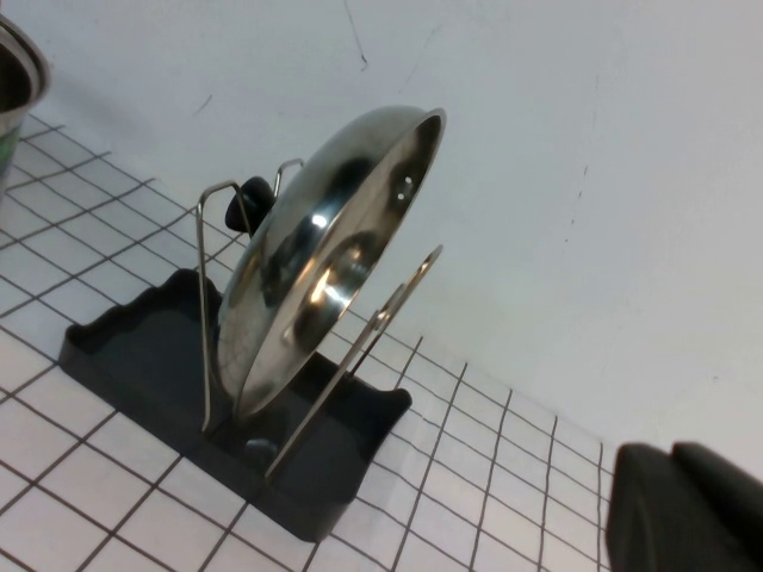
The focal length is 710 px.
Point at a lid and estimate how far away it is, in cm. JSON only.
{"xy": [327, 231], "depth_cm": 34.2}
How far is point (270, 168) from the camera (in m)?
0.663
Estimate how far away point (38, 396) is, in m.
0.426
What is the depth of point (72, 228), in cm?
57.3
